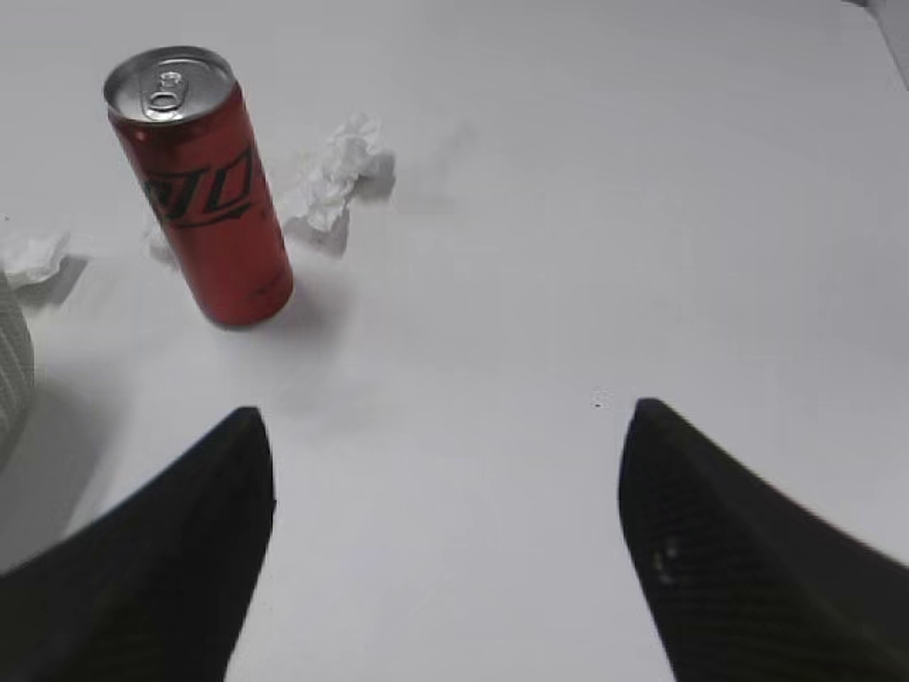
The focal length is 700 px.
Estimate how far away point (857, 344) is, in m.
0.383
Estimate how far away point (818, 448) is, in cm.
34.4
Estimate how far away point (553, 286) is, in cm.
40.5
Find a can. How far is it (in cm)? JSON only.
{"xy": [178, 117], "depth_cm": 28.0}
